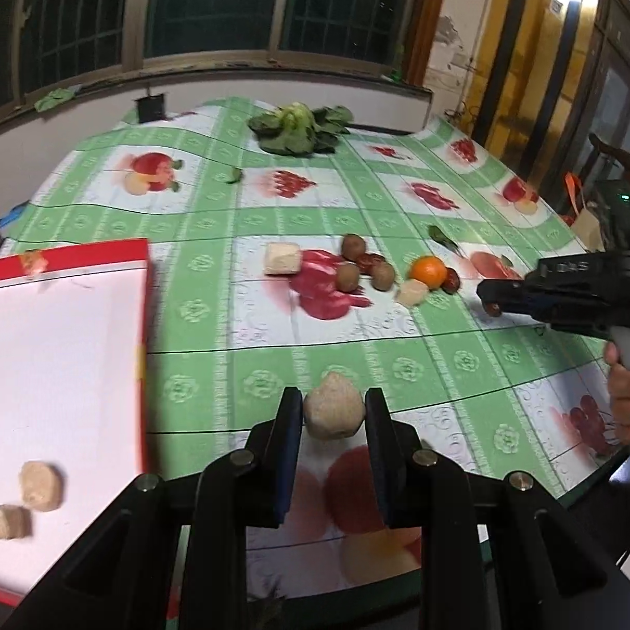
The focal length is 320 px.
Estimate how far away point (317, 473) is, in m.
0.155
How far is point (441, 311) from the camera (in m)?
0.262
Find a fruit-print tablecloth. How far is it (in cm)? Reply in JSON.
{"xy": [212, 326], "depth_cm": 21.3}
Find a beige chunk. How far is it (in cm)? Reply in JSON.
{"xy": [333, 412], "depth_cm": 11.8}
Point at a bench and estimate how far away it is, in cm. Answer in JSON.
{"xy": [467, 326], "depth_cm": 25.3}
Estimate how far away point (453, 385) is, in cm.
20.9
